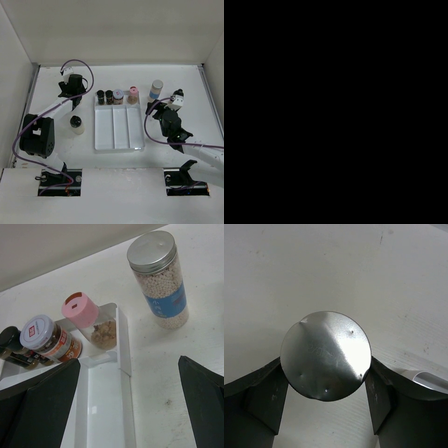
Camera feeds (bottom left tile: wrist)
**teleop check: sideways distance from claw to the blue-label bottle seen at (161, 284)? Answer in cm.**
Estimate: 3.8 centimeters to the right.

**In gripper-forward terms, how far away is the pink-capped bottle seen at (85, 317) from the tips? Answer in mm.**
118 millimeters along the approach axis.

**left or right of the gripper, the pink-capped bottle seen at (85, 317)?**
From what I can see, left.

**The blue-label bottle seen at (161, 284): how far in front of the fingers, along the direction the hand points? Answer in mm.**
Still 114 millimeters.

